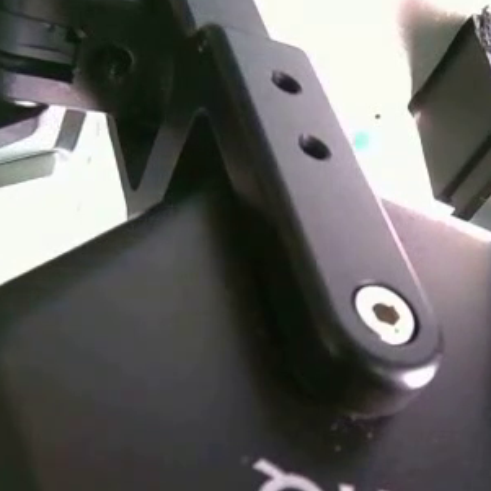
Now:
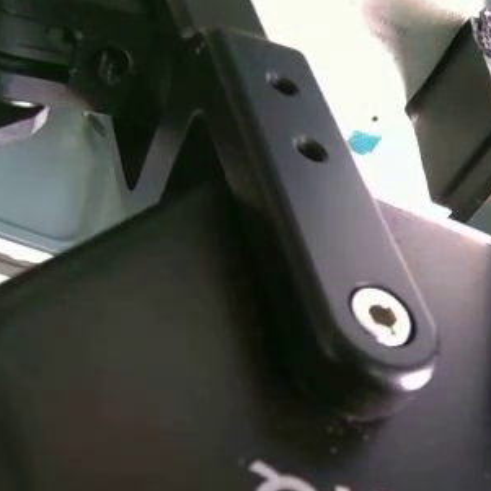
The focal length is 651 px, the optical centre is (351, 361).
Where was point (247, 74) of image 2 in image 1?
moved
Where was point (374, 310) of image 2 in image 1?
moved
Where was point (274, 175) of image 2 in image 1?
moved
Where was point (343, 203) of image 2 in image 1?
moved
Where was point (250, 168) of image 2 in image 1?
on the gripper
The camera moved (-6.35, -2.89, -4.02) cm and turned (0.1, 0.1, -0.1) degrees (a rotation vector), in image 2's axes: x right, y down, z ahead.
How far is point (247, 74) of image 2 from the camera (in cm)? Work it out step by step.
Same point in image 1: it moved, so can't triangulate
Depth ~ 8.9 cm
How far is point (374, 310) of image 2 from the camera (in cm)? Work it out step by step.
Same point in image 1: it moved, so can't triangulate
Depth ~ 7.6 cm
